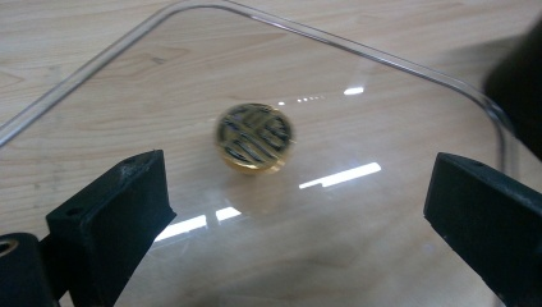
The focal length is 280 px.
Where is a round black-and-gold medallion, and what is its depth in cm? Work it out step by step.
Position in the image: (255, 134)
Opposite edges: (216, 138), (292, 138)
Apparent size = 292 - 216 = 76 px
True size: about 3.0 cm
Distance = focal length * true size / apparent size = 280 * 3.0 / 76 = 11.1 cm
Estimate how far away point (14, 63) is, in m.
0.17
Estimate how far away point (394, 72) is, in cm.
19.2
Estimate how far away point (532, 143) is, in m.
0.16
